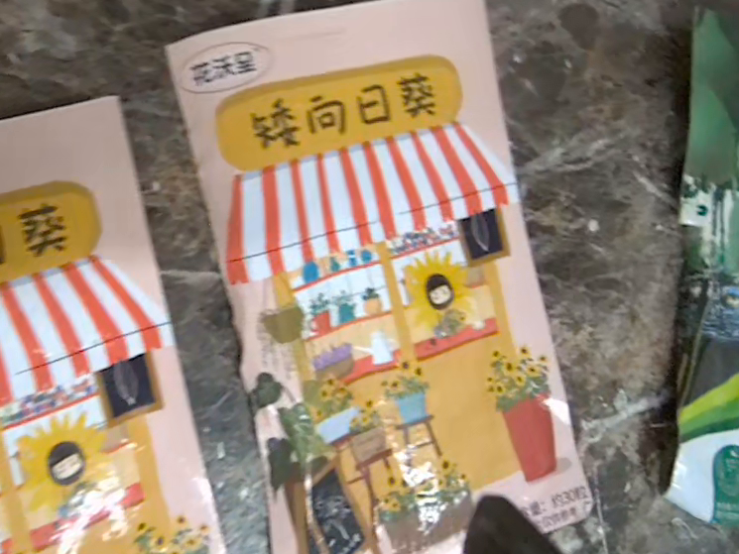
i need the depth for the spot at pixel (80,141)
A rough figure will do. 18 cm
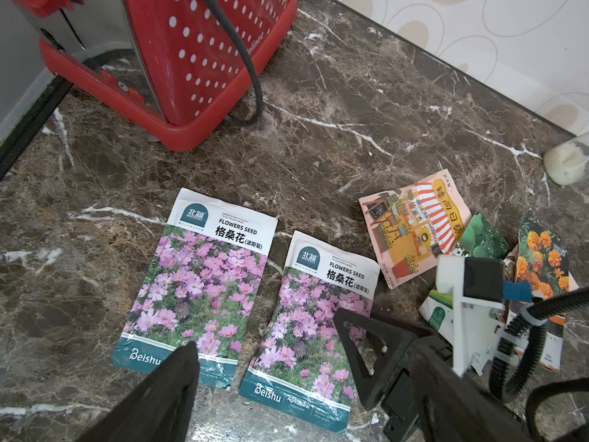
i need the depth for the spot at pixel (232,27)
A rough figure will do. 18 cm
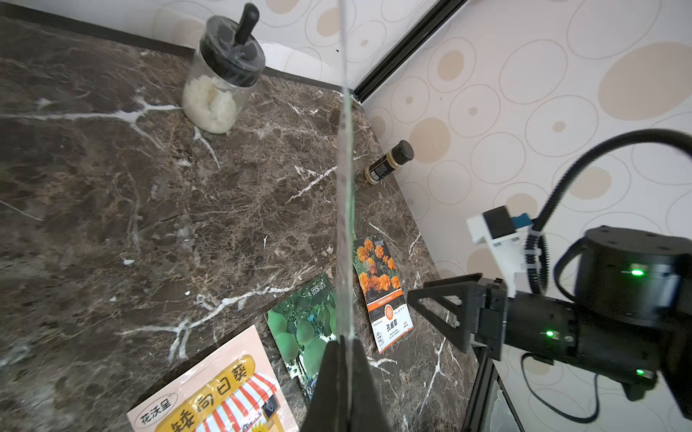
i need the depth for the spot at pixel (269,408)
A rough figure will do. 25 cm
